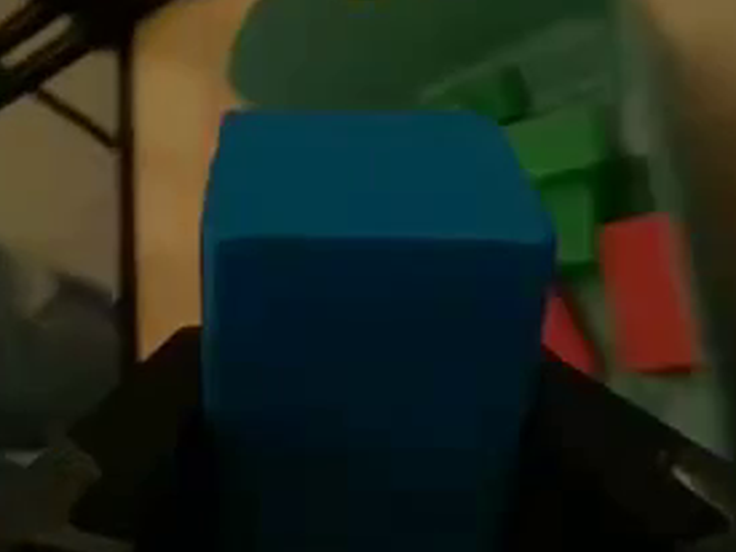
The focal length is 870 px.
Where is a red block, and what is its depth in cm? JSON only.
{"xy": [657, 347], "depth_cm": 33.3}
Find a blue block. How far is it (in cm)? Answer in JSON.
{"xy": [378, 239], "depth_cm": 7.2}
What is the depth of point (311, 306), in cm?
7.5
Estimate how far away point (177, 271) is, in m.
0.59
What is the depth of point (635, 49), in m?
0.31
